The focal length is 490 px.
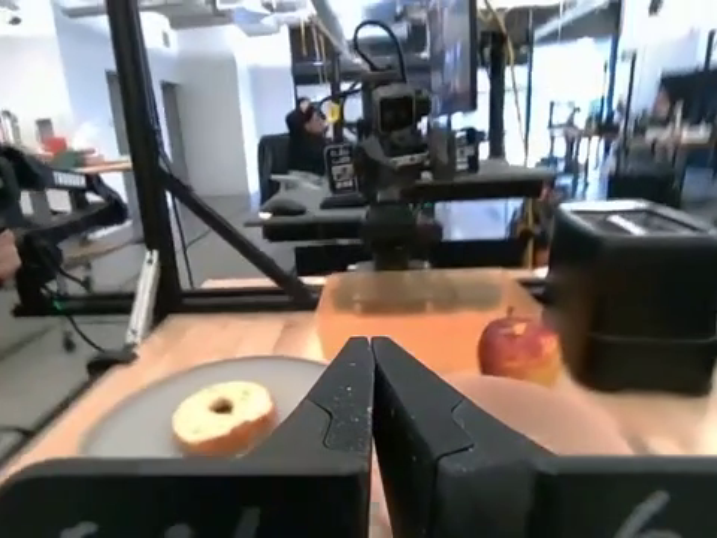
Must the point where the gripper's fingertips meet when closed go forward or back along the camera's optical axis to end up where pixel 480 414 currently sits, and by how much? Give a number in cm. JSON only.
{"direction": "back", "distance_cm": 3.9}

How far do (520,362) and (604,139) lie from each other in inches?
197.74

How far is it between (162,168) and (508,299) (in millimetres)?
531

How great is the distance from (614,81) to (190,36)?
4152 mm

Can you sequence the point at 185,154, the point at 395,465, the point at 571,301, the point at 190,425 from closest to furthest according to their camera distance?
the point at 395,465, the point at 190,425, the point at 571,301, the point at 185,154

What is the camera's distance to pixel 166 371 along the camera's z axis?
0.581 m

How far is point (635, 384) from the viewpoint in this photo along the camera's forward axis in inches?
19.76

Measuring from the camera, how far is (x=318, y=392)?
7.6cm

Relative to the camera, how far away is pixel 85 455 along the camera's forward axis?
405 mm

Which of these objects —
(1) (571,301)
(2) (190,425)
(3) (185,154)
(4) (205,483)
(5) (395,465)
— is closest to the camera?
(4) (205,483)

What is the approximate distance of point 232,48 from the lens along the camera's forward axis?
4821mm

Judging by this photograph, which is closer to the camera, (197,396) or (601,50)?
(197,396)

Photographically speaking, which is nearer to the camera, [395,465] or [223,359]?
[395,465]

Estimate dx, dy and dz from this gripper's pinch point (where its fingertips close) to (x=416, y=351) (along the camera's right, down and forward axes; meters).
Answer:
(0.062, 0.077, 0.452)

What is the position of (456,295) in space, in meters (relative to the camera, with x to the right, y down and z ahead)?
(0.140, 0.038, 0.713)

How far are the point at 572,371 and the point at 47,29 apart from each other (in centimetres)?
455.0

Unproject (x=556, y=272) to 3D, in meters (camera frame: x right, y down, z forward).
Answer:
(0.248, 0.005, 0.624)

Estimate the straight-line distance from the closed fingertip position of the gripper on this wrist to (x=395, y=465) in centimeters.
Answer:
3.1

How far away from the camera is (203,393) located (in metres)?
0.485

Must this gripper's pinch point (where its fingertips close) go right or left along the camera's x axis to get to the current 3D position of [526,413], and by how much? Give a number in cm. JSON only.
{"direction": "right", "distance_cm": 13.0}

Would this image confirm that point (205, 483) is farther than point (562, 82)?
No

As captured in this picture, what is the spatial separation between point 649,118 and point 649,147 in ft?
0.855

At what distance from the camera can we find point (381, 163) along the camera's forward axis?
541mm

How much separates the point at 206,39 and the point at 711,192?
4.934 metres

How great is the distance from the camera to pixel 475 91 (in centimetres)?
113.0

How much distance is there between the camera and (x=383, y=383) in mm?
84

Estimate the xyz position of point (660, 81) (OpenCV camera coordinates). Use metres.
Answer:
(2.777, -1.725, 4.615)
